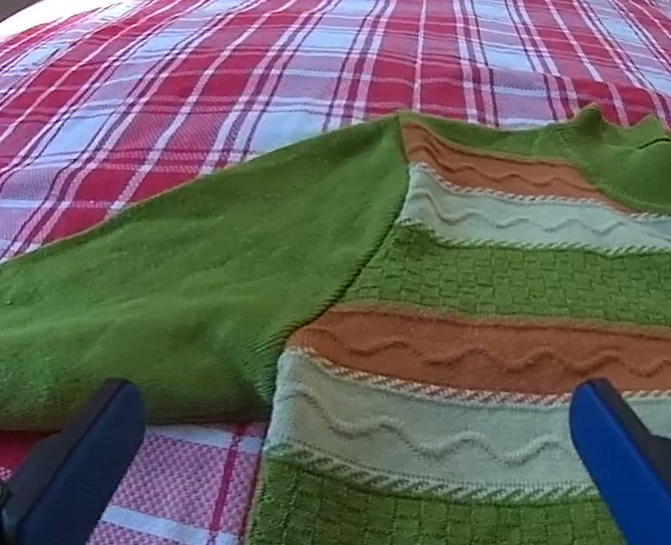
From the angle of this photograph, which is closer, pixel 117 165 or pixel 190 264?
pixel 190 264

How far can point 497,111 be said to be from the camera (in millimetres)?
337

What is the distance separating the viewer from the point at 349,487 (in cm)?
15.3

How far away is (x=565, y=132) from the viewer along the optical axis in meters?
0.297

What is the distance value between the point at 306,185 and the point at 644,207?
192 millimetres

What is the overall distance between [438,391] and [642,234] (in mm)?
148

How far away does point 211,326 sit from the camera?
19.2 centimetres

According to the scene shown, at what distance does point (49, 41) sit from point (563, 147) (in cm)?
56.1

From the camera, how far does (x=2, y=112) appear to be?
0.373 meters

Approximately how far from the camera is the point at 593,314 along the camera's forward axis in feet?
0.648

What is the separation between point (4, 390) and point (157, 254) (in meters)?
0.098

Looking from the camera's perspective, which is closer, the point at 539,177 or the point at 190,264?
the point at 190,264

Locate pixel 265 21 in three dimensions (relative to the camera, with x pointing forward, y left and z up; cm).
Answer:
(47.7, 7.4, 25.7)

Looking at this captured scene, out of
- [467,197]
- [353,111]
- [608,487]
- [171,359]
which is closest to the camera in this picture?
[608,487]

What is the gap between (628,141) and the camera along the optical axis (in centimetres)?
30.0

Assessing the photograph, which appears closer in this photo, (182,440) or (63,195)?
(182,440)

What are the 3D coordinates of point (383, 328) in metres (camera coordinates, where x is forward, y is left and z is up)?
(0.197, -0.018, -0.022)

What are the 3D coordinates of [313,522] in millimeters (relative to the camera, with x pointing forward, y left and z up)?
(141, 7, -76)

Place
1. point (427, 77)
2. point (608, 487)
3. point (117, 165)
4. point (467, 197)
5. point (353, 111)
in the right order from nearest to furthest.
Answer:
point (608, 487), point (467, 197), point (117, 165), point (353, 111), point (427, 77)

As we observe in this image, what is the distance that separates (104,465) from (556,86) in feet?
1.284

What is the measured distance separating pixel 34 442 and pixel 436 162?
239mm

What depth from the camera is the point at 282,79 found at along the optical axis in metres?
0.366

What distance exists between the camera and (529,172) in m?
0.278
